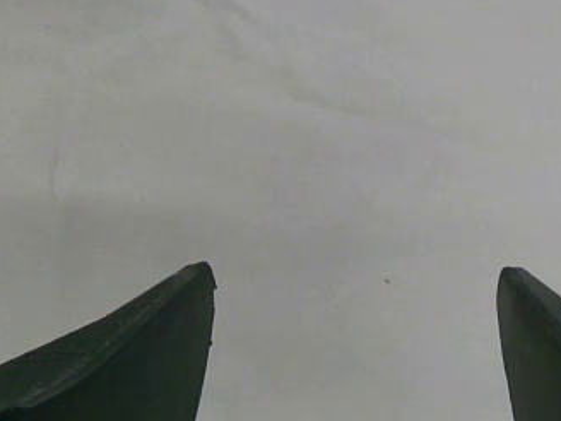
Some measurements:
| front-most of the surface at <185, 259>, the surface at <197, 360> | The surface at <197, 360>. |
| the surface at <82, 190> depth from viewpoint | 25.8 cm. |
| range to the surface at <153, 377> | 11.5 cm. |
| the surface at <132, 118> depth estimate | 25.8 cm. |
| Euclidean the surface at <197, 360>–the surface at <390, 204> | 16.1 cm. |
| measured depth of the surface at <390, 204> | 28.5 cm. |
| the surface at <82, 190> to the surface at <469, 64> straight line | 16.5 cm. |
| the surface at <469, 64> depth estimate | 28.2 cm. |
